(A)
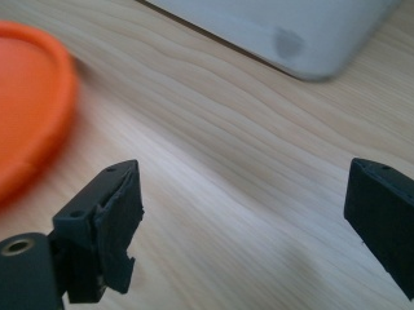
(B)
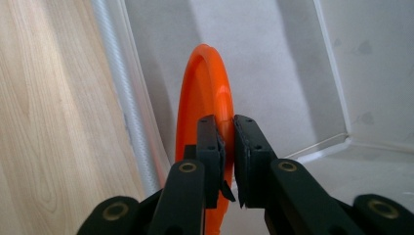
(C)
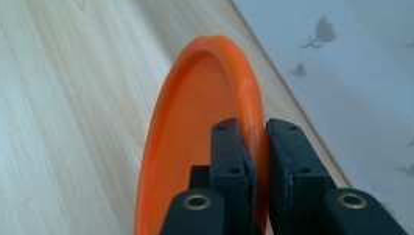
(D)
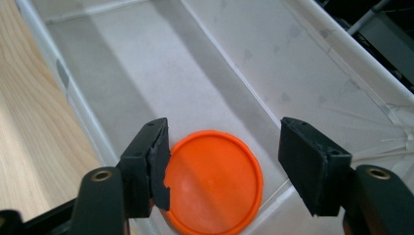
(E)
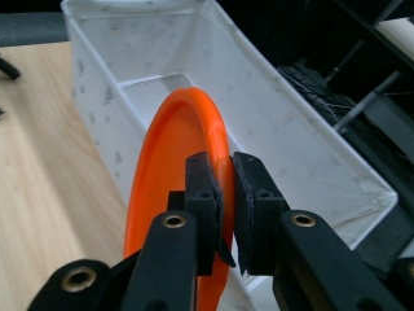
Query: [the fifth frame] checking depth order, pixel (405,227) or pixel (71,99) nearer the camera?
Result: pixel (71,99)
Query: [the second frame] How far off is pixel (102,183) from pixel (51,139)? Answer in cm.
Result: 8 cm
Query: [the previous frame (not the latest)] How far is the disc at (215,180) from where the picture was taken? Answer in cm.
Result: 31 cm
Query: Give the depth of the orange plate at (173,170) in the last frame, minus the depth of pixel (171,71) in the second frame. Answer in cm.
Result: -6 cm
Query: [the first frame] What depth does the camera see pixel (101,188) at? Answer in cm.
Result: 8 cm
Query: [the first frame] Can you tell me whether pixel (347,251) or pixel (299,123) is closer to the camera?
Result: pixel (347,251)
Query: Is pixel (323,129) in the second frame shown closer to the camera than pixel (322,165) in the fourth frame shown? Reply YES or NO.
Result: NO
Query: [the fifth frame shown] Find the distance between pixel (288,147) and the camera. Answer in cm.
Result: 51 cm
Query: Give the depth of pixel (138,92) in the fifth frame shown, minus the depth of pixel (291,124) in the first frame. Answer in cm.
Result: 43 cm
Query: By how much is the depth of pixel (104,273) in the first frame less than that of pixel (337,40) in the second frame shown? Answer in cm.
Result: 23 cm
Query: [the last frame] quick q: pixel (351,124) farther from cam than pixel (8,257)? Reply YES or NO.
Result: YES
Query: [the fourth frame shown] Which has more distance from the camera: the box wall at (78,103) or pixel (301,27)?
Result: pixel (301,27)
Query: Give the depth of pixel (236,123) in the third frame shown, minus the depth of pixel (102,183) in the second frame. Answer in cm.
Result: -15 cm
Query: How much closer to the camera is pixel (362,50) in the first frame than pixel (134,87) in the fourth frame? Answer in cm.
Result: 17 cm
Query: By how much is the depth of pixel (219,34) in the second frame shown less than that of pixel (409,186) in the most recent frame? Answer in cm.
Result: 155 cm
